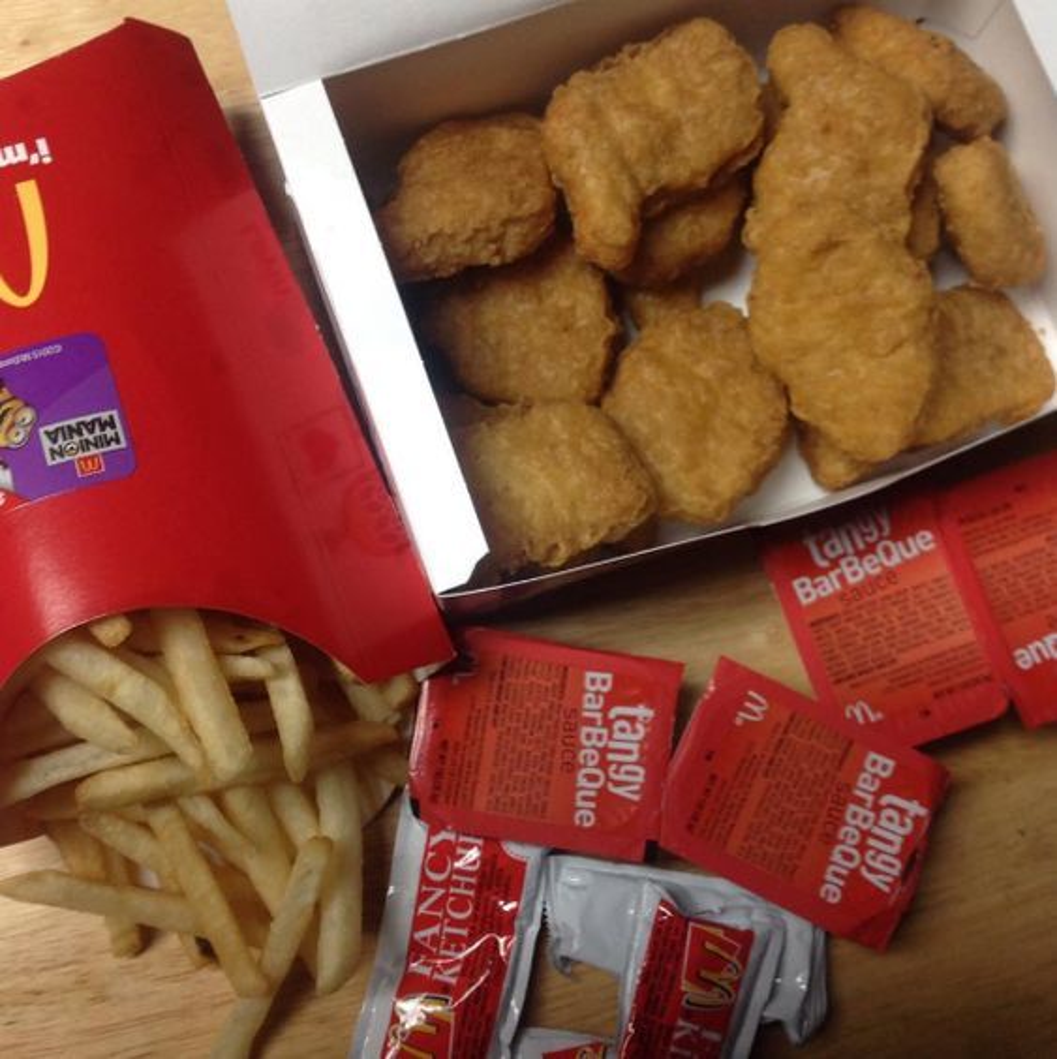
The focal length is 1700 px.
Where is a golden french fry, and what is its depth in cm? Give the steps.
Location: (258, 770)
Edge pixels: (77, 797), (397, 736)
Apparent span = √((397 − 77)² + (797 − 736)²) = 326 px
Actual span ≈ 7.7 cm
Depth = focal length × actual span / apparent span = 1700 × 7.7 / 326 = 40.2 cm
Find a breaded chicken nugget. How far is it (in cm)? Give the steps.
Location: (650, 132)
Edge pixels: (571, 213), (736, 44)
Apparent span = √((736 − 571)² + (213 − 44)²) = 236 px
Actual span ≈ 5.7 cm
Depth = focal length × actual span / apparent span = 1700 × 5.7 / 236 = 41.1 cm
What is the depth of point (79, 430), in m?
0.37
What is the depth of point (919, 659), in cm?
45.9
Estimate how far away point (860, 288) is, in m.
0.40
